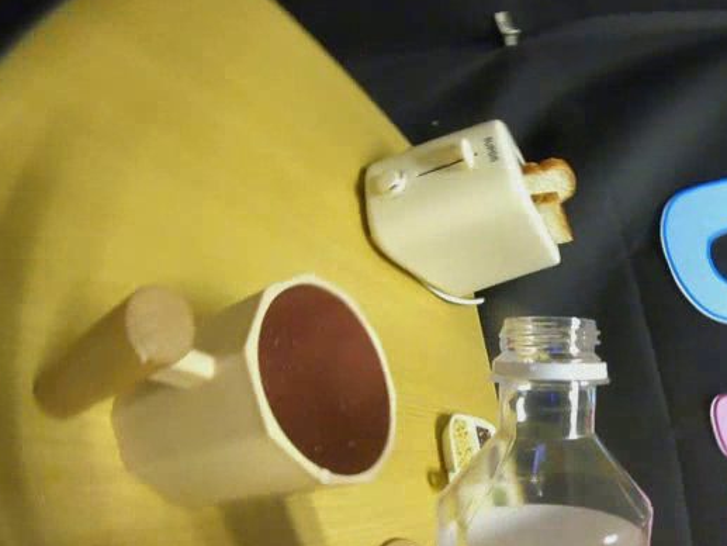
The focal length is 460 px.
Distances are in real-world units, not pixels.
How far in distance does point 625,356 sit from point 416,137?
27.55 inches

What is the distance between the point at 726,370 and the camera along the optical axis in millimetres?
524

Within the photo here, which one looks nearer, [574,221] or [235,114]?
[235,114]

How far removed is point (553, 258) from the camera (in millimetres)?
513

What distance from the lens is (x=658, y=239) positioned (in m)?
0.665

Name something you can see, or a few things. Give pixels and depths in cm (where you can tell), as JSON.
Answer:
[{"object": "cream cup", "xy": [259, 401], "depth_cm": 12.0}, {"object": "uncapped clear bottle", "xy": [546, 514]}, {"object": "wooden counter", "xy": [117, 176]}]

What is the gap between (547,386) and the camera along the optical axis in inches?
3.86

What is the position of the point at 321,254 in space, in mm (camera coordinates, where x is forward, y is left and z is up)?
(386, 36, 19)

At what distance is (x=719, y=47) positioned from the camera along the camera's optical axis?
2.471 feet

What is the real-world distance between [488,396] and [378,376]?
436 mm

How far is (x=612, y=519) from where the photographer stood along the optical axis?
0.255ft

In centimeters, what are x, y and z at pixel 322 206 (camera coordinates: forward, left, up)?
(43.1, 4.1, 7.1)

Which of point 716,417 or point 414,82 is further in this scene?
point 414,82

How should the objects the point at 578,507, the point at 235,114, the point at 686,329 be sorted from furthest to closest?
1. the point at 686,329
2. the point at 235,114
3. the point at 578,507

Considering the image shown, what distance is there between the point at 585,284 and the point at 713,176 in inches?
13.95

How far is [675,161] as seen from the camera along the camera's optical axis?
70.5 centimetres

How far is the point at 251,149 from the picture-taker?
15.30 inches

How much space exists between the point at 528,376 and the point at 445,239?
1.248 ft
